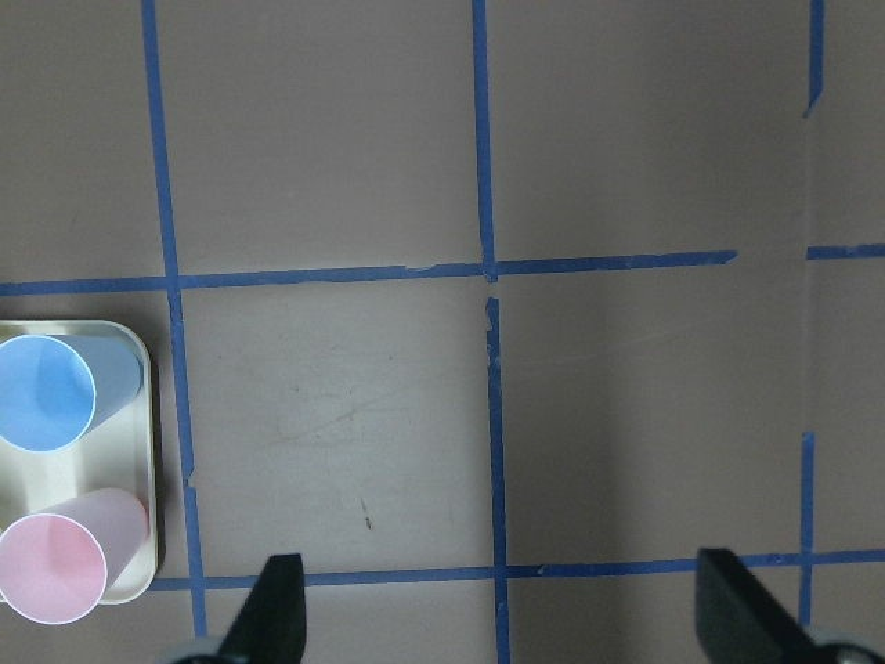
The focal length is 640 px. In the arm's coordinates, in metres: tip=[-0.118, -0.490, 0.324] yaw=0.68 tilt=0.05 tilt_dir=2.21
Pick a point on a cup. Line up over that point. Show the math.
Cup: at (65, 383)
Going straight down, the gripper lands at: (465, 383)
Gap right in the picture ≈ -0.297 m
Gap up in the picture ≈ 0.009 m
Picture right, in the arm's axes = (cos(yaw), sin(yaw)) = (cos(0.68), sin(0.68)) = (0.778, 0.629)
Picture up, in the arm's axes = (-sin(yaw), cos(yaw)) = (-0.629, 0.778)
Move = gap right · picture right + gap up · picture up = -0.297 · (0.778, 0.629) + 0.009 · (-0.629, 0.778) = (-0.237, -0.180) m
New position = tip + move = (-0.118, -0.490) + (-0.237, -0.180) = (-0.355, -0.670) m
Length of the move = √((-0.237)² + (-0.180)²) = 0.298 m
Lined up to begin with (within 0.02 m)? 0.298 ≥ 0.02, so no
